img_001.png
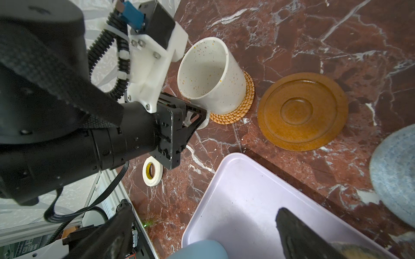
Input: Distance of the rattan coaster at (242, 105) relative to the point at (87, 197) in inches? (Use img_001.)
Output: 27.8 inches
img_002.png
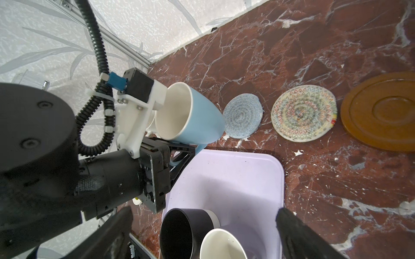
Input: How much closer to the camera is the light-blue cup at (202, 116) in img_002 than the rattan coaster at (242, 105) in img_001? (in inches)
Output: 2.4 inches
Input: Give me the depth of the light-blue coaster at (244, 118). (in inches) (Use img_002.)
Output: 13.7 inches
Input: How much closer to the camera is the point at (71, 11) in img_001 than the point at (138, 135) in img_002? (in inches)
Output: 3.5 inches
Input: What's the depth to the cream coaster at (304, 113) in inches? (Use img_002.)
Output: 10.8 inches
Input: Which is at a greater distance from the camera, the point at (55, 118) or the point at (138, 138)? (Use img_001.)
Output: the point at (138, 138)
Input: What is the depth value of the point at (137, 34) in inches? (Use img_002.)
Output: 26.4 inches
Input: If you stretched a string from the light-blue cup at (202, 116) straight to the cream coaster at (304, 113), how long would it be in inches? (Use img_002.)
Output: 8.0 inches
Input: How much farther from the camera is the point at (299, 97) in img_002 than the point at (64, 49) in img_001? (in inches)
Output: 8.6 inches
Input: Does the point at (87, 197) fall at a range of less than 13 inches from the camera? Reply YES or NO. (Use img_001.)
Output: NO
